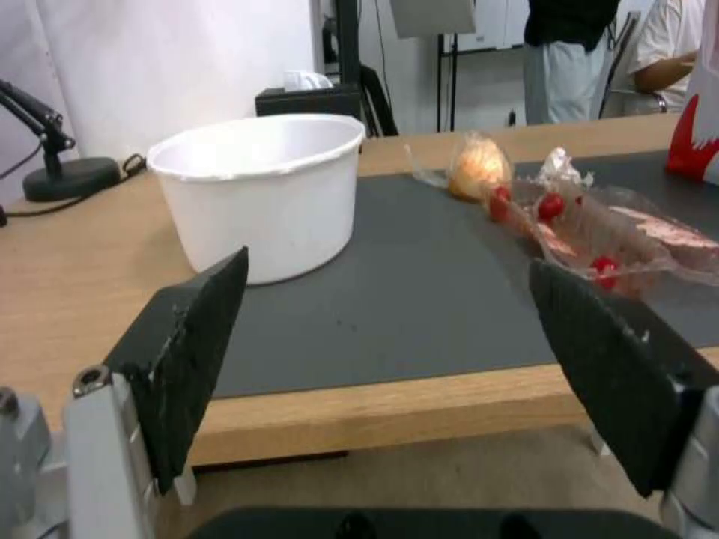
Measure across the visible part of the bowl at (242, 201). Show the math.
Actual size ≈ 18.2 cm
Endpoints: (170, 211), (356, 188)
Size in the image = √((356 - 170)² + (211 - 188)²) = 187 px
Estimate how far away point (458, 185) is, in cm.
48.9
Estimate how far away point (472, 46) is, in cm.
259.8
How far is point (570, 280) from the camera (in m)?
0.103
